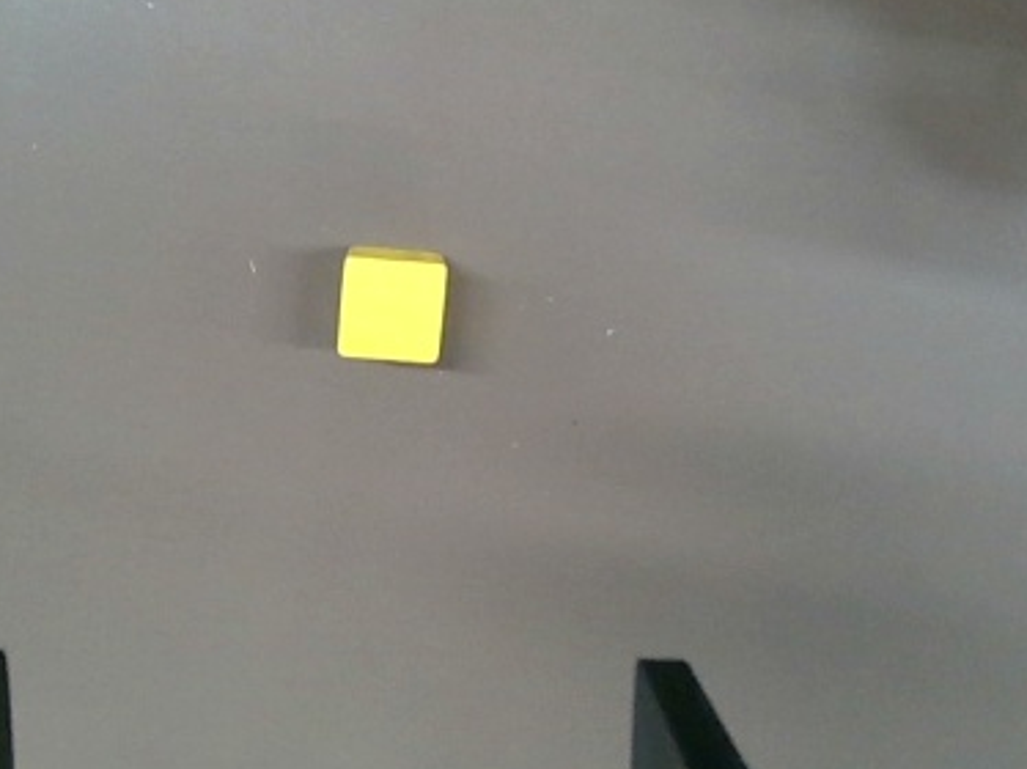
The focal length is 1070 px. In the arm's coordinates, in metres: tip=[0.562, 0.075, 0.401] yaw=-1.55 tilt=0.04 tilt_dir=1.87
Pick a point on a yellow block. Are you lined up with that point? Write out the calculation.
Yellow block: at (396, 306)
Where the gripper would land: (399, 328)
Offset right in the picture ≈ -0.001 m
Offset up in the picture ≈ 0.010 m
Picture right, in the arm's axes = (cos(yaw), sin(yaw)) = (cos(-1.55), sin(-1.55)) = (0.021, -1.000)
Picture up, in the arm's axes = (-sin(yaw), cos(yaw)) = (1.000, 0.021)
Move = offset right × picture right + offset up × picture up = -0.001 × (0.021, -1.000) + 0.010 × (1.000, 0.021) = (0.010, 0.001) m
Target = tip + move = (0.562, 0.075) + (0.010, 0.001) = (0.572, 0.076) m
Length of the move = √(0.010² + 0.001²) = 0.010 m
Lined up (within 0.02 m)? 0.010 < 0.02, so yes
